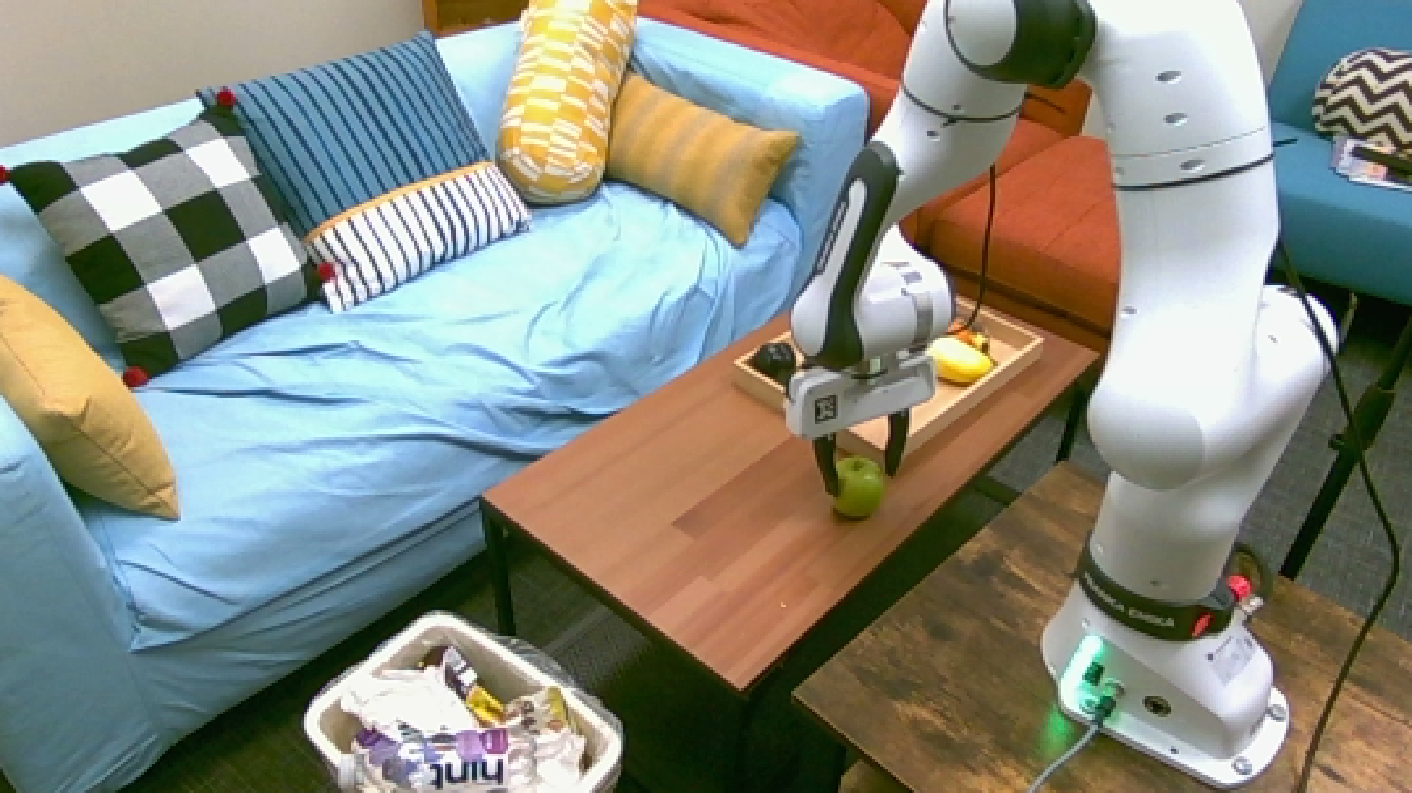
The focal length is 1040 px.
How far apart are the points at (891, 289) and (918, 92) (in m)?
0.220
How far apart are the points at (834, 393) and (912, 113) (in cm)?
38.6
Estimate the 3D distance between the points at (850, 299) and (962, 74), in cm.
24.2
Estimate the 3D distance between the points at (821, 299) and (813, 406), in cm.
19.6
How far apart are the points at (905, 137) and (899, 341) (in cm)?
22.9
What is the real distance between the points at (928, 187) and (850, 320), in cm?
15.8
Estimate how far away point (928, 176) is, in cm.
95.5
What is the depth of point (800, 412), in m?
1.215
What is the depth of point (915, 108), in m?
0.940
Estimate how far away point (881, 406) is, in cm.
126.4
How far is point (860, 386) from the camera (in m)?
1.242
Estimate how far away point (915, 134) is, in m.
0.946
